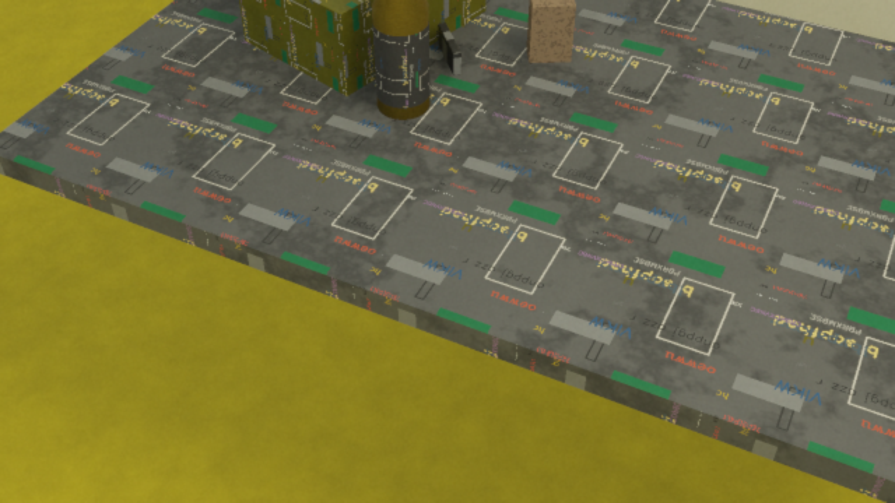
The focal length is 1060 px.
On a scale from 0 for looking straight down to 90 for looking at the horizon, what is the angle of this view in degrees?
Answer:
46
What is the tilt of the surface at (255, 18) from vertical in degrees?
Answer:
0
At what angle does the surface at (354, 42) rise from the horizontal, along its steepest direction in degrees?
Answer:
90
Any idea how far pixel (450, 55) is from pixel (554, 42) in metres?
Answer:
0.11
